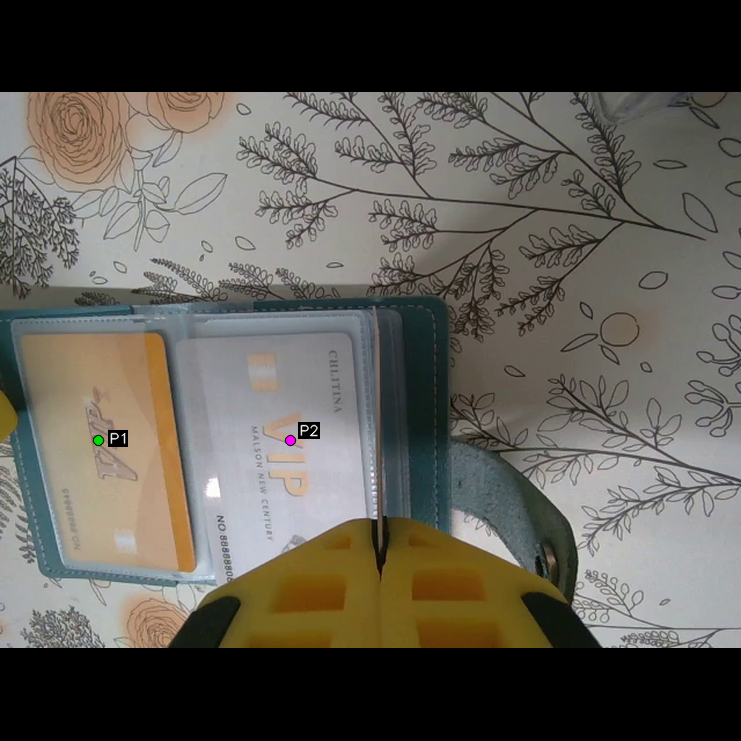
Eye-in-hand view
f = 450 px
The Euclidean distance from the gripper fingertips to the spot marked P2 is 50 millimeters.
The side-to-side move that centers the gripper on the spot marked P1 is 95 millimeters to the left.
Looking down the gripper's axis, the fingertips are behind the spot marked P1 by 60 millimeters.
